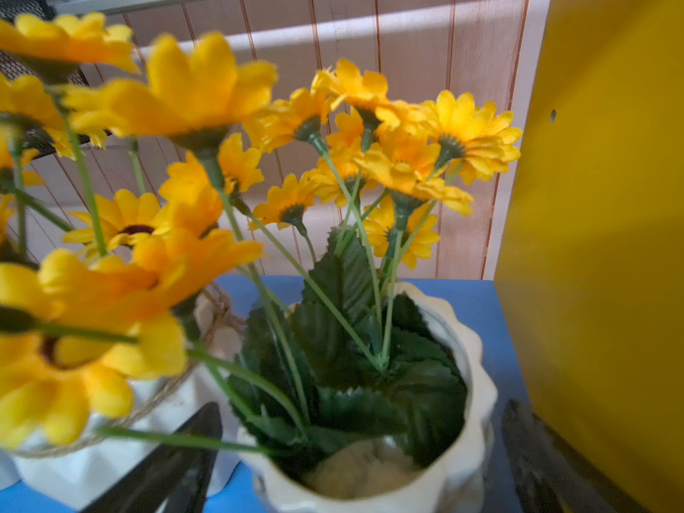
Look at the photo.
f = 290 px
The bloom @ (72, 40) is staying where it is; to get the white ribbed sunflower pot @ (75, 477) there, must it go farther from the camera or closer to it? Closer
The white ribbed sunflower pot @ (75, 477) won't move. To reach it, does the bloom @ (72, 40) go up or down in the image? Down
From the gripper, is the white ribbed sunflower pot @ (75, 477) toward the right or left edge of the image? Left
